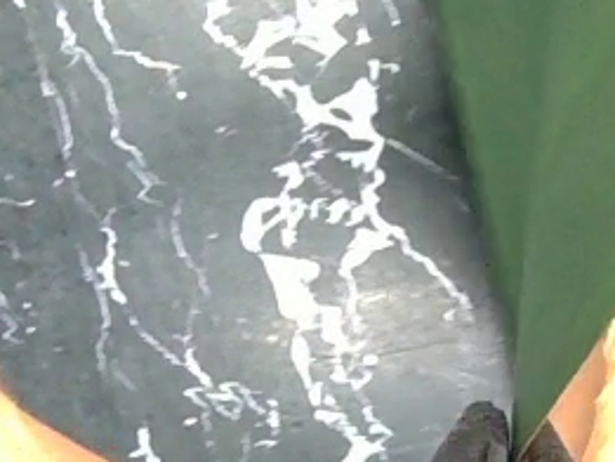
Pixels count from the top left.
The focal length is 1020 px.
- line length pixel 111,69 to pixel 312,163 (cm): 8
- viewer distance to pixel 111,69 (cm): 38
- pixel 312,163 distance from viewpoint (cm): 39
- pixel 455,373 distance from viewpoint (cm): 40
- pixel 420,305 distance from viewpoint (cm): 40
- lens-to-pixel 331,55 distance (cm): 38
